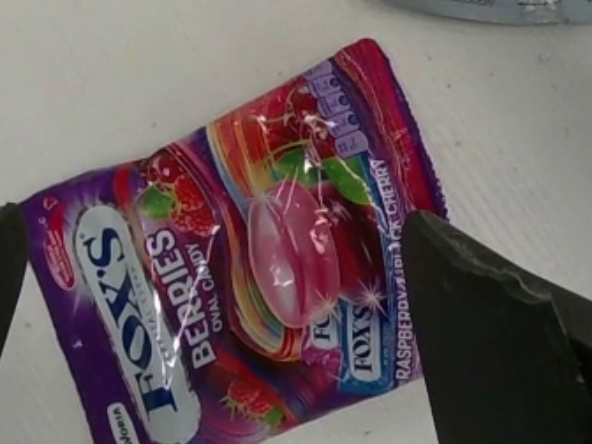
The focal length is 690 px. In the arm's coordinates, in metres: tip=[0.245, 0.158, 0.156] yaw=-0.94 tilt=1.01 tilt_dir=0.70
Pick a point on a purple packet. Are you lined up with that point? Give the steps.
Purple packet: pixel (138, 325)
Where the gripper would land if it went straight down: (258, 229)
Offset right in the picture ≈ -0.047 m
Offset up in the picture ≈ -0.037 m
Picture right, in the arm's axes = (cos(yaw), sin(yaw)) = (cos(-0.94), sin(-0.94)) = (0.590, -0.808)
Picture up, in the arm's axes = (-sin(yaw), cos(yaw)) = (0.808, 0.590)
Move = offset right * picture right + offset up * picture up = -0.047 * (0.590, -0.808) + (-0.037) * (0.808, 0.590) = (-0.058, 0.016) m
New position = tip + move = (0.245, 0.158) + (-0.058, 0.016) = (0.187, 0.174) m
Distance to move = sqrt((-0.058)^2 + 0.016^2) = 0.060 m
Lined up (within 0.02 m)? 0.060 >= 0.02, so no
